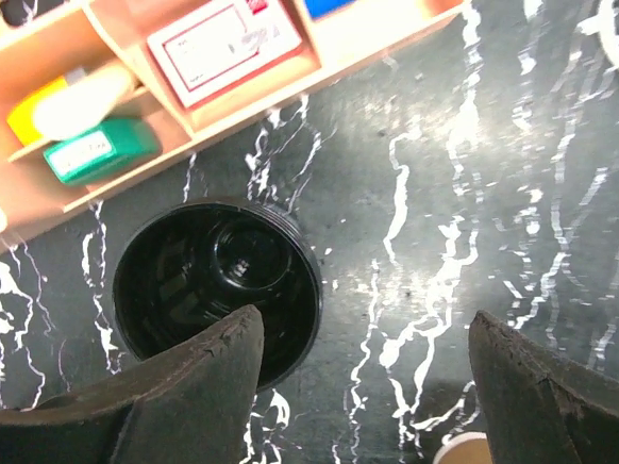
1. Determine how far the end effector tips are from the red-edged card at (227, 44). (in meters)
~0.167 meters
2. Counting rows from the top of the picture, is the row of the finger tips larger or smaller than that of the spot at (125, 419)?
Smaller
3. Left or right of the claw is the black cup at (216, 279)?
Left
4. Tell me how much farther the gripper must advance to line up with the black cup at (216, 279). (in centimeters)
~8.7 centimeters
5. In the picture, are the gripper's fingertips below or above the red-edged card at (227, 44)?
Below
